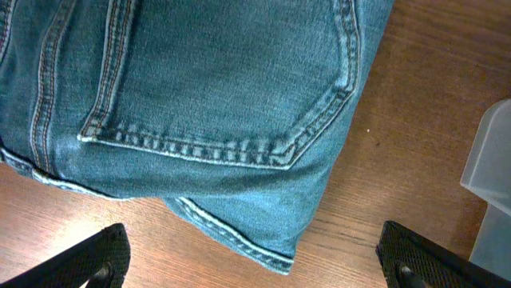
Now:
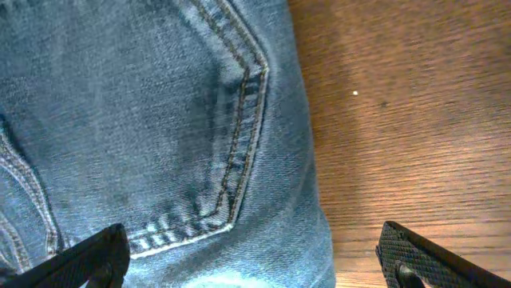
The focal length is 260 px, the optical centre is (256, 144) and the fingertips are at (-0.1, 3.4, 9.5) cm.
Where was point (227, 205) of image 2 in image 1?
[292, 154]
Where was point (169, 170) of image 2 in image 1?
[267, 114]
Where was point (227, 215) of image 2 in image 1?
[289, 160]
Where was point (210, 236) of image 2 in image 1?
[270, 168]
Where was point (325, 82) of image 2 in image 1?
[355, 115]
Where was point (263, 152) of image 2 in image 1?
[327, 134]
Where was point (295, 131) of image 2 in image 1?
[344, 132]
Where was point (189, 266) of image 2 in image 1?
[244, 183]
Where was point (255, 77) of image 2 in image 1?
[346, 91]
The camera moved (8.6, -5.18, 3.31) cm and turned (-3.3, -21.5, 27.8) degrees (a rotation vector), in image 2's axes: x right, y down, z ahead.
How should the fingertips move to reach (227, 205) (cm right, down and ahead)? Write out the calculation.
Match in image 1: (292, 154)
Lens distortion: small
Corrected for the turn = (292, 154) rotated by (3.3, 21.5, -27.8) degrees = (395, 94)
Shift in x = 395 - 227 = 168 px
Pixels from centre = 395 - 256 = 139 px
Depth = (focal length * move right - pixels from centre * move ahead) / shift = (260 * 8.6 - 139 * 3.31) / 168 = (2236 - 460.09) / 168 = 1775.91 / 168 = 10.6 cm
Right of the camera = (x - centre x) * depth / focal length = (227 - 256) * 10.6 / 260 = -1.2 cm
Down from the camera = (y - centre y) * depth / focal length = (205 - 144) * 10.6 / 260 = 2.5 cm
Offset = (right, down, depth) - fingertips = (-1.2, 2.5, 10.6) - (-0.1, 3.4, 9.5) = (-1.1, -0.9, 1.1) cm
Is that point where the fingertips would close? maybe
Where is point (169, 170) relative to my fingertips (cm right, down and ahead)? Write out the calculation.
Match in image 1: (267, 114)
Lens distortion: small
Corrected for the turn = (267, 114) rotated by (3.3, 21.5, -27.8) degrees = (346, 70)
Shift in x = 346 - 169 = 177 px
Pixels from centre = 346 - 256 = 90 px
Depth = (focal length * move right - pixels from centre * move ahead) / shift = (260 * 8.6 - 90 * 3.31) / 177 = (2236 - 297.9) / 177 = 1938.1 / 177 = 10.9 cm
Right of the camera = (x - centre x) * depth / focal length = (169 - 256) * 10.9 / 260 = -3.6 cm
Down from the camera = (y - centre y) * depth / focal length = (170 - 144) * 10.9 / 260 = 1.1 cm
Offset = (right, down, depth) - fingertips = (-3.6, 1.1, 10.9) - (-0.1, 3.4, 9.5) = (-3.5, -2.3, 1.4) cm
Is that point where the fingertips would close? no
